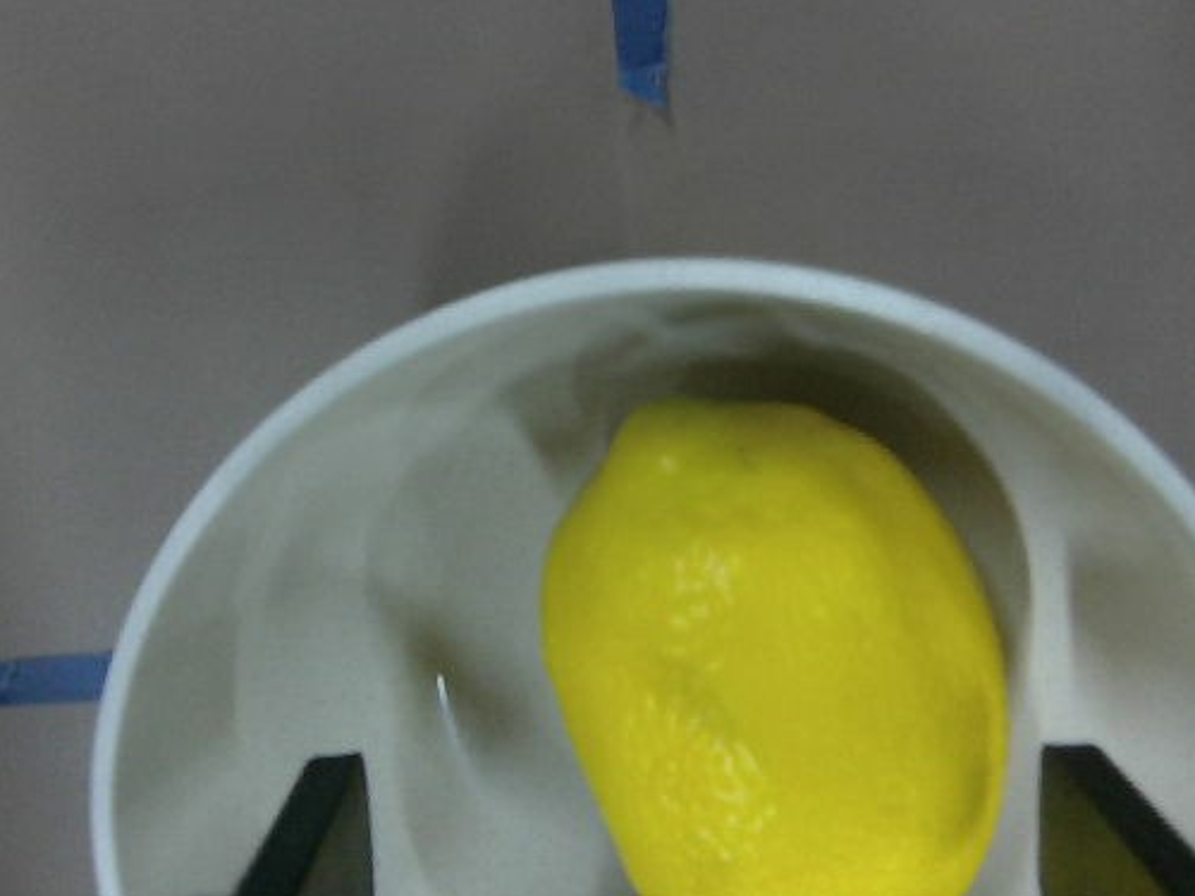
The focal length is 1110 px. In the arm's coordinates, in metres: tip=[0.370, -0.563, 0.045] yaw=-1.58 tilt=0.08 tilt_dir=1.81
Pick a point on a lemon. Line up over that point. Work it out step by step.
Lemon: at (777, 674)
Going straight down, the gripper lands at: (696, 775)
Offset right in the picture ≈ 0.012 m
Offset up in the picture ≈ 0.017 m
Picture right, in the arm's axes = (cos(yaw), sin(yaw)) = (cos(-1.58), sin(-1.58)) = (-0.009, -1.000)
Picture up, in the arm's axes = (-sin(yaw), cos(yaw)) = (1.000, -0.009)
Move = offset right × picture right + offset up × picture up = 0.012 × (-0.009, -1.000) + 0.017 × (1.000, -0.009) = (0.017, -0.012) m
Target = tip + move = (0.370, -0.563) + (0.017, -0.012) = (0.387, -0.575) m
Distance to move = √(0.017² + (-0.012)²) = 0.021 m
Lined up before the move (within 0.02 m)? 0.021 ≥ 0.02, so no
